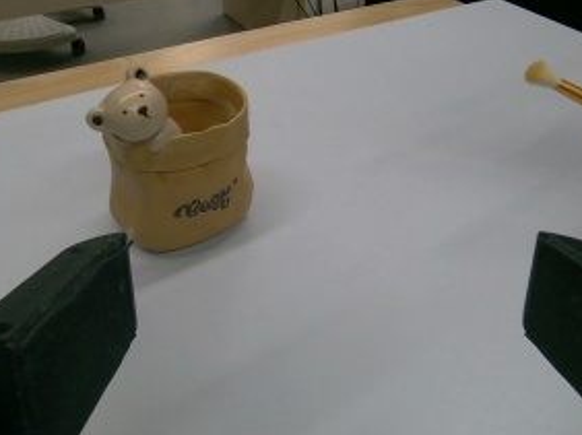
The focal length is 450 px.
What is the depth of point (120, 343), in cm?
8.6
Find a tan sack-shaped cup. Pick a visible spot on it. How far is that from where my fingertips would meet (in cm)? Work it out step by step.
Where the fingertips would meet: pixel (323, 252), depth ≈ 11.2 cm
Tan sack-shaped cup: pixel (180, 165), depth ≈ 22.1 cm
Forward = object depth − fingertip depth = 22.1 − 11.2 = 10.9 cm
Right of the fingertips ≈ -6.0 cm
Down from the fingertips ≈ -3.6 cm
Straight-line distance = √(forward² + right² + down²) = √(10.9² + (-6.0)² + (-3.6)²) = 13.0 cm
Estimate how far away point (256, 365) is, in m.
0.213
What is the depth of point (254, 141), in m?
0.345
